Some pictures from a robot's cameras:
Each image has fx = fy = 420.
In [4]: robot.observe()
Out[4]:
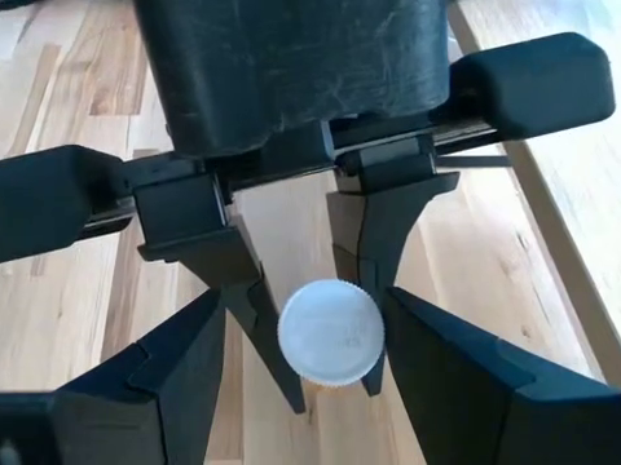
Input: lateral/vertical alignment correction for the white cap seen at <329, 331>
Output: right by 0.4 cm, down by 0.2 cm
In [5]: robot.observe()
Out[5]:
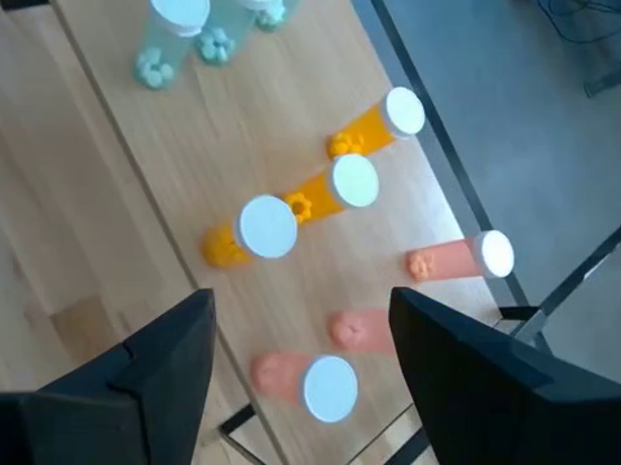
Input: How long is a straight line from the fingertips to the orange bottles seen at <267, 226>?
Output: about 6.9 cm
